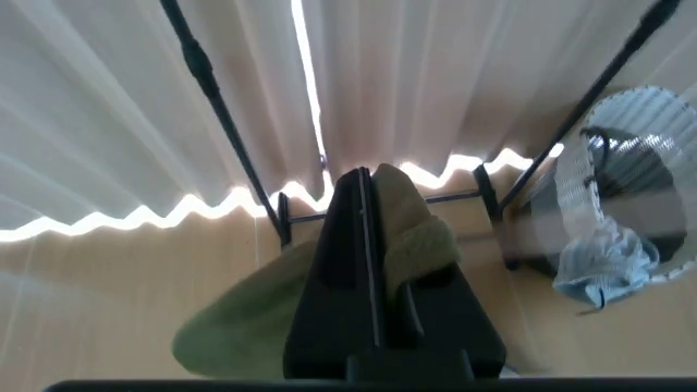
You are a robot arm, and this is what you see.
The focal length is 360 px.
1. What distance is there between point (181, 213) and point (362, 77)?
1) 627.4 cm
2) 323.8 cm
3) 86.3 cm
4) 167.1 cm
3) 86.3 cm
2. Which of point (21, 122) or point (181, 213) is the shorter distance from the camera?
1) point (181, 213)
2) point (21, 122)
2) point (21, 122)
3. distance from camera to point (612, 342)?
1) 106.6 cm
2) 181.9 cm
1) 106.6 cm
